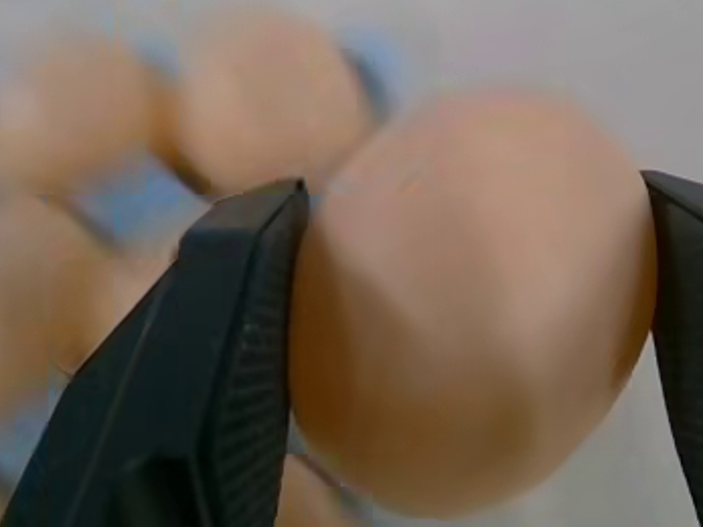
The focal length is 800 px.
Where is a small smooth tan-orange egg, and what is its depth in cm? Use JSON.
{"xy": [471, 323], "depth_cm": 8.2}
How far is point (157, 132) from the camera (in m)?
0.150
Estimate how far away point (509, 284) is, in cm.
8.3
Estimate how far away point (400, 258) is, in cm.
8.5
